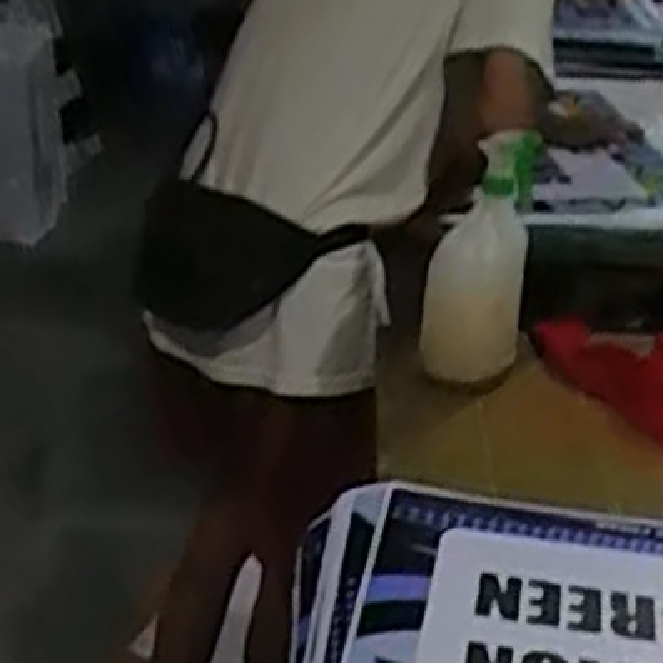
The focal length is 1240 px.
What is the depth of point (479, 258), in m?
1.165
